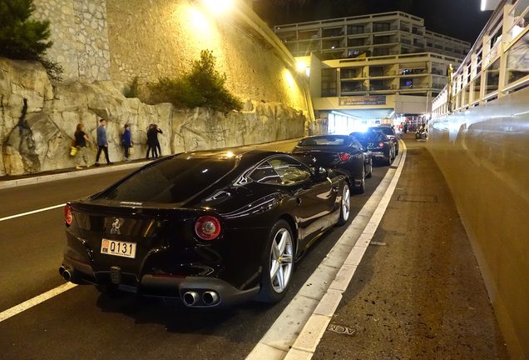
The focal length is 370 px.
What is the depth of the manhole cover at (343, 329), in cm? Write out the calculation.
Edge pixels: (328, 326), (355, 332)
Actual span ≈ 21.4 cm
Apparent span = √((355 − 328)² + (332 − 326)²) = 28 px
Distance from the camera = focal length × actual span / apparent span = 370 × 21.4 / 28 = 282.8 cm
